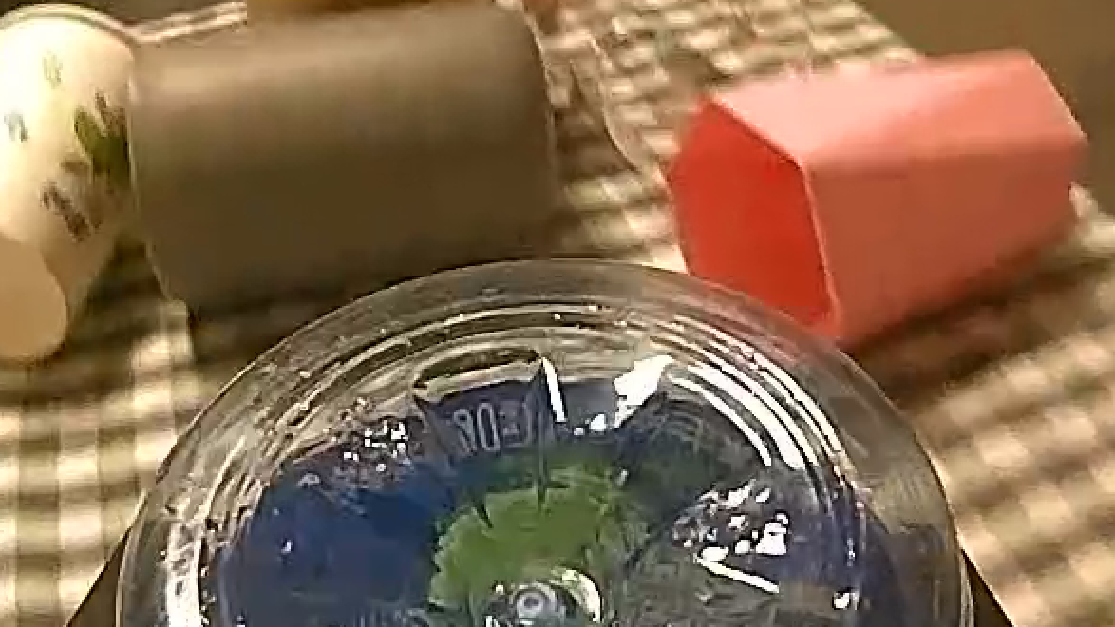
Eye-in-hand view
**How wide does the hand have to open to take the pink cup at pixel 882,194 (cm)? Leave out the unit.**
6.1

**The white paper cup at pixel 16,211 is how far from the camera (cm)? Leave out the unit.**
26.8

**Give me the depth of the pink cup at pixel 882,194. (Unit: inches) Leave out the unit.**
9.8

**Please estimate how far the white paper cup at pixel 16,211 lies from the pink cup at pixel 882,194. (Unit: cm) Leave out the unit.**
20.5

